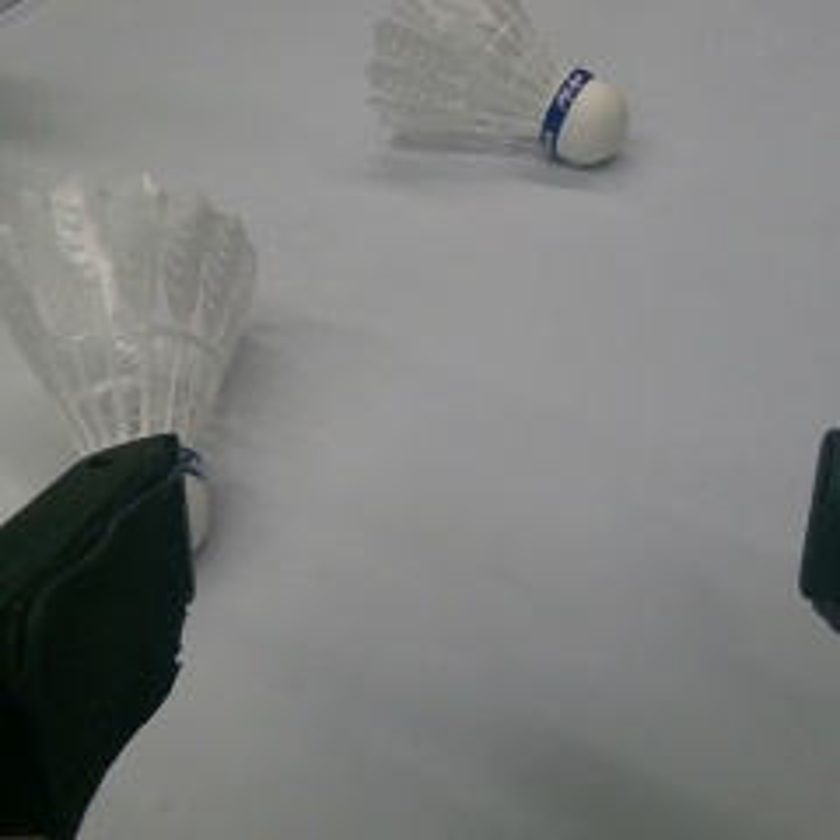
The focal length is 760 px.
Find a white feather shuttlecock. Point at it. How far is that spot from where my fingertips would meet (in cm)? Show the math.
Where the fingertips would meet: at (492, 464), depth ~ 11.2 cm
White feather shuttlecock: at (474, 78), depth ~ 23.6 cm
Forward = object depth - fingertip depth = 23.6 - 11.2 = 12.4 cm
Right of the fingertips ~ 0.4 cm
Down from the fingertips ~ -11.3 cm
Distance = sqrt(forward**2 + right**2 + down**2) = sqrt(12.4**2 + 0.4**2 + (-11.3)**2) = 16.8 cm
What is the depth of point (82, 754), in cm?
6.5
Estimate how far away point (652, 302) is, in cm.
20.3
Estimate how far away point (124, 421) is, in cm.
15.4
